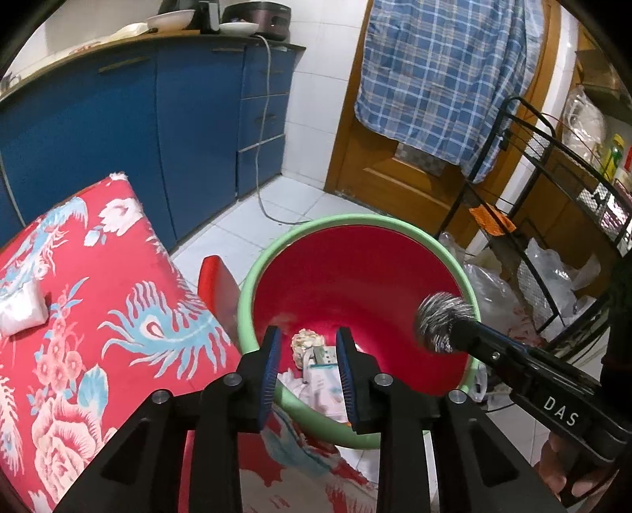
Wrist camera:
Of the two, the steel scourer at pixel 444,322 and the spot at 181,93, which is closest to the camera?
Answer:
The steel scourer at pixel 444,322
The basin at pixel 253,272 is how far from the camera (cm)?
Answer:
Around 21.6 centimeters
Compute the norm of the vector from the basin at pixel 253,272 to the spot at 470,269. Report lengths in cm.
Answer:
Around 39.5 centimeters
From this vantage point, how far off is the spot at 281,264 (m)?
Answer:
Around 0.262 meters
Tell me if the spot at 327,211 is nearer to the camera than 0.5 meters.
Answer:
No
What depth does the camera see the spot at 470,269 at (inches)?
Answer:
Around 15.4 inches
